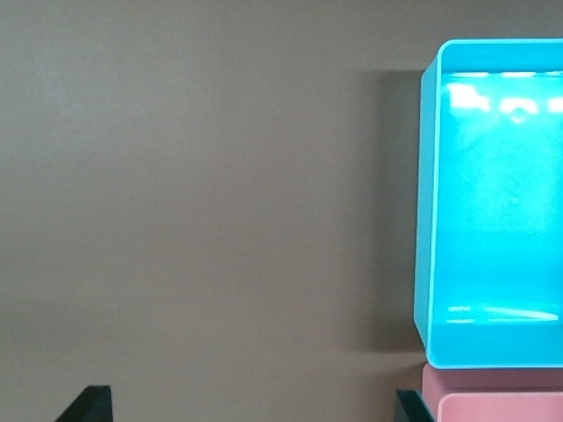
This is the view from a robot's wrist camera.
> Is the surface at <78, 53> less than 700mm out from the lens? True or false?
true
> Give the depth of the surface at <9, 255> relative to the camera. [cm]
58.1
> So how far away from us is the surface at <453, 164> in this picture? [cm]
54.8
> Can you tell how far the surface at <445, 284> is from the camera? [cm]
56.4
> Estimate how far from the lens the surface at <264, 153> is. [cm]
55.6
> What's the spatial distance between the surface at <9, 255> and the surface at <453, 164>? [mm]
537
